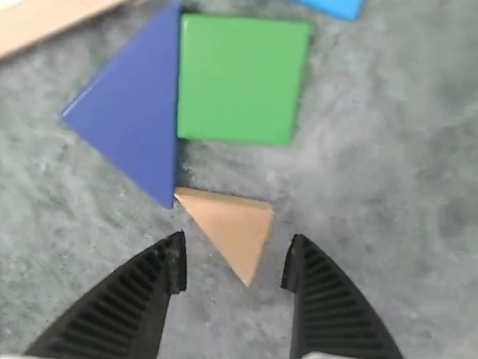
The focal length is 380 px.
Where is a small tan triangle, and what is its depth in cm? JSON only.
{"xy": [230, 225], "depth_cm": 13.3}
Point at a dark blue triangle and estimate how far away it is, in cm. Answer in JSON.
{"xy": [135, 117], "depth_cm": 11.5}
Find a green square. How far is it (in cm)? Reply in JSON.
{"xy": [241, 78], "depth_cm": 11.1}
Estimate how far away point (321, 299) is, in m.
0.095
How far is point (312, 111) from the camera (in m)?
0.122
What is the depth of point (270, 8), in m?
0.109
